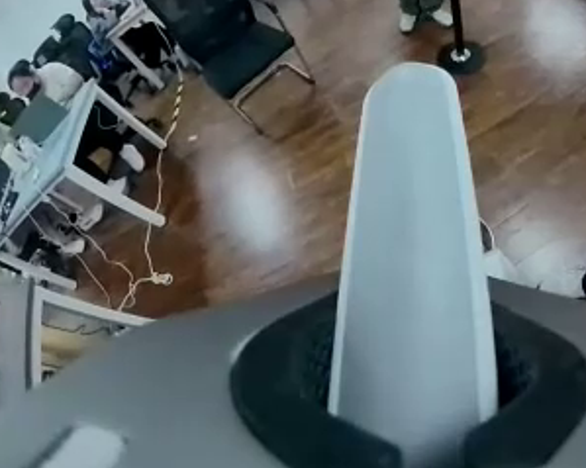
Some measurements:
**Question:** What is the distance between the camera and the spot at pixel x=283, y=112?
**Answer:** 1.79 meters or so.

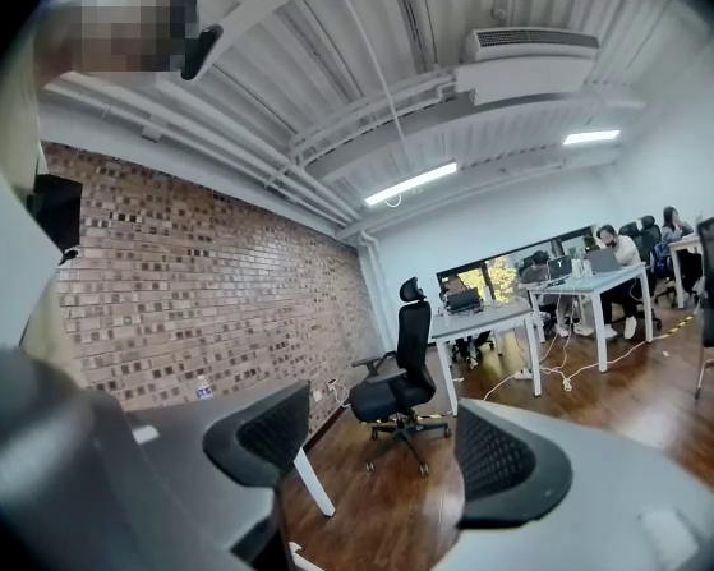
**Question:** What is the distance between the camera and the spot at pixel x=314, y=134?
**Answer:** 1.48 meters or so.

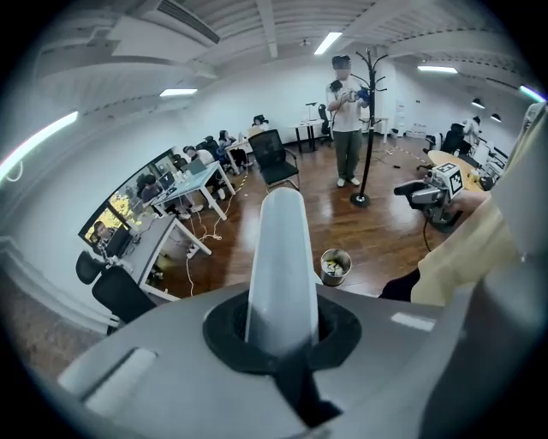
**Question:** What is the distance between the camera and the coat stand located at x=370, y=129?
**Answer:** 0.99 meters or so.

